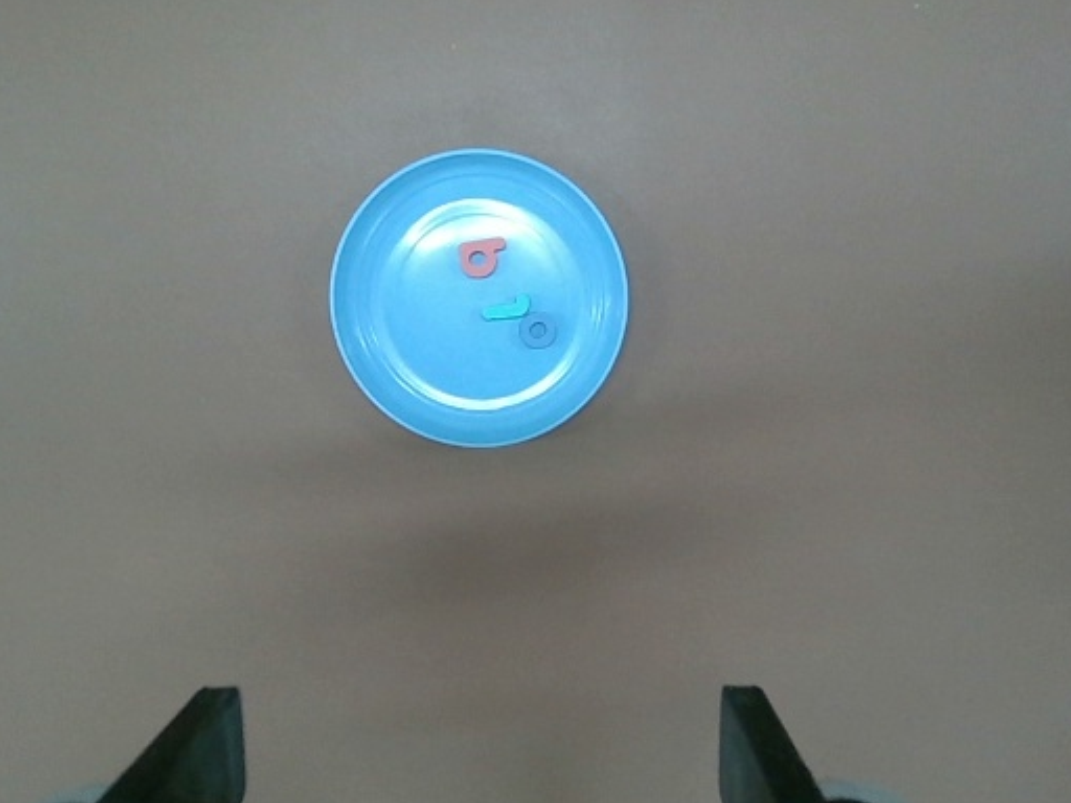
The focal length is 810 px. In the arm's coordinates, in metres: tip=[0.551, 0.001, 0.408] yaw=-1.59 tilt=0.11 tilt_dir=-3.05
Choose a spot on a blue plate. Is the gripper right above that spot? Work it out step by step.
Blue plate: at (480, 274)
Going straight down, the gripper lands at: (513, 370)
Offset right in the picture ≈ -0.020 m
Offset up in the picture ≈ 0.066 m
Picture right, in the arm's axes = (cos(yaw), sin(yaw)) = (cos(-1.59), sin(-1.59)) = (-0.019, -1.000)
Picture up, in the arm's axes = (-sin(yaw), cos(yaw)) = (1.000, -0.019)
Move = offset right × picture right + offset up × picture up = -0.020 × (-0.019, -1.000) + 0.066 × (1.000, -0.019) = (0.066, 0.019) m
Target = tip + move = (0.551, 0.001) + (0.066, 0.019) = (0.617, 0.020) m
Length of the move = √(0.066² + 0.019²) = 0.069 m
Lined up (within 0.02 m)? 0.069 ≥ 0.02, so no
